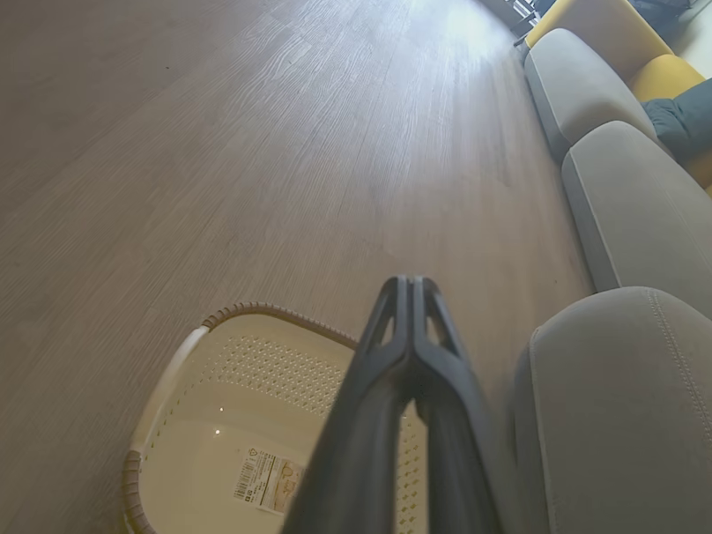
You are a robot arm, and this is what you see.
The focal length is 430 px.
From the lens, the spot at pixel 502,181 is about 131.7 cm away.
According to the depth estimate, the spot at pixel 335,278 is 73.6 cm from the camera.
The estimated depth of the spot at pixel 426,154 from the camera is 114.2 cm.
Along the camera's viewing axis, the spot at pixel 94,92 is 70.6 cm out.
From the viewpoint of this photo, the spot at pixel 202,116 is 79.3 cm away.
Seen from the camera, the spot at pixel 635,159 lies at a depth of 126.3 cm.
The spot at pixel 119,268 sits 57.5 cm from the camera.
